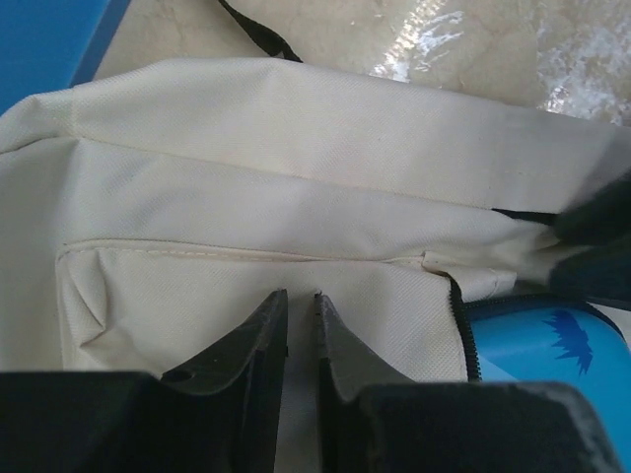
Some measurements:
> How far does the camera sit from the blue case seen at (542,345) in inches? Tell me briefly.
The camera is separated from the blue case seen at (542,345) by 5.7 inches.
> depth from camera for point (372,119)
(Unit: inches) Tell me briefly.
Seen from the camera, point (372,119) lies at a depth of 6.1 inches.
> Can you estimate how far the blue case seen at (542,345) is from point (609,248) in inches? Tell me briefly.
The Euclidean distance from point (609,248) to the blue case seen at (542,345) measures 1.8 inches.
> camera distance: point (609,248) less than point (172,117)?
yes
